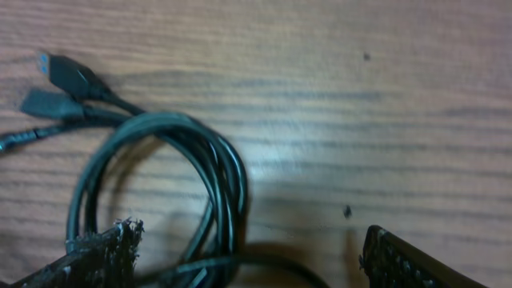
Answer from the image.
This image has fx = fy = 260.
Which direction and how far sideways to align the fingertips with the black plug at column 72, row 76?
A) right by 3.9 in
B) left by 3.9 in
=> B
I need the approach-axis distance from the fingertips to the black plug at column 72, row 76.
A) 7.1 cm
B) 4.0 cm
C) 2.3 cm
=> A
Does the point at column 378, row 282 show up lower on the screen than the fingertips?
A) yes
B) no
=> A
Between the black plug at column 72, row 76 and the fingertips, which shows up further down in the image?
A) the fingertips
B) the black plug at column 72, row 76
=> A
